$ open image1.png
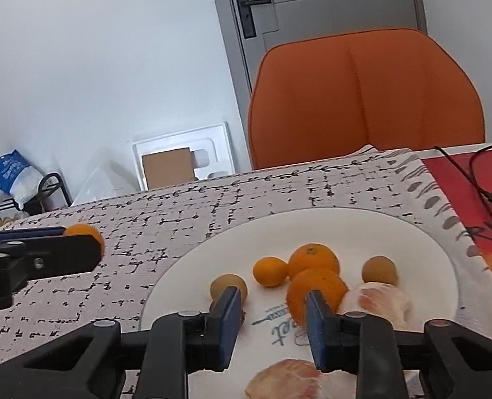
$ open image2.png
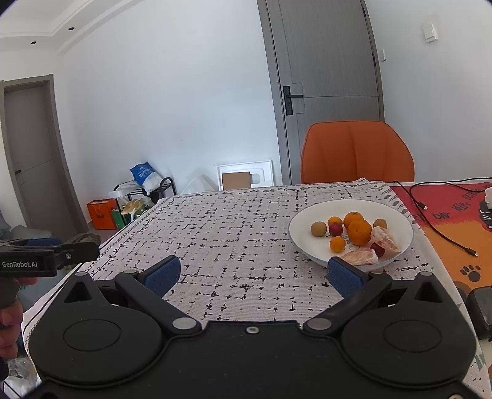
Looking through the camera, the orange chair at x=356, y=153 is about 0.85 m away.
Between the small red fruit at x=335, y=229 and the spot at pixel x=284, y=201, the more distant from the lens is the spot at pixel x=284, y=201.
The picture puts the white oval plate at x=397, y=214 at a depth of 0.34 m.
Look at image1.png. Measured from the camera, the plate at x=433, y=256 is 0.23 m away.
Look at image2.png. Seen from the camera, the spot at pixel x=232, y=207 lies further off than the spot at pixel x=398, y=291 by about 0.50 m.
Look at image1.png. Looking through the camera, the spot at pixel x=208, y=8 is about 1.54 m away.
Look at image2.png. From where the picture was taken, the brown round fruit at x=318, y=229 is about 0.38 m away.
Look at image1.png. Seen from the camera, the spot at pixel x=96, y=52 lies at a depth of 1.65 m.
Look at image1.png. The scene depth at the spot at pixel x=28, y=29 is 1.61 m.
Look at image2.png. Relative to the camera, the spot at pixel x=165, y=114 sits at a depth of 1.84 m.
